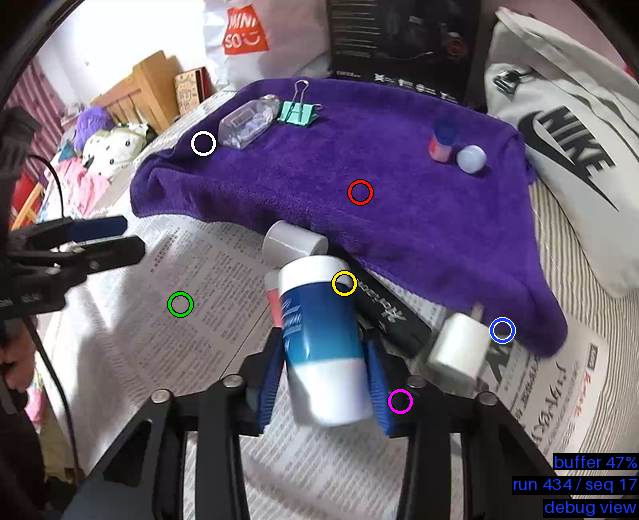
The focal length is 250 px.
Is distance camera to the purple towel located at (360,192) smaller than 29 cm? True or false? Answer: True.
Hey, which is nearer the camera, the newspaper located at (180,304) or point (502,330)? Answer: I'd say point (502,330).
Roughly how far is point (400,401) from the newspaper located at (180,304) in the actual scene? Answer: The distance is about 15.9 cm.
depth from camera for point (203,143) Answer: 22.0 cm or so.
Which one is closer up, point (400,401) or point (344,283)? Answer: It looks like point (400,401) is nearer.
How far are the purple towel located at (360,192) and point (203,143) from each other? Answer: About 18.4 cm.
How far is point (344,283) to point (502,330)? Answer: Somewhere around 11.1 cm.
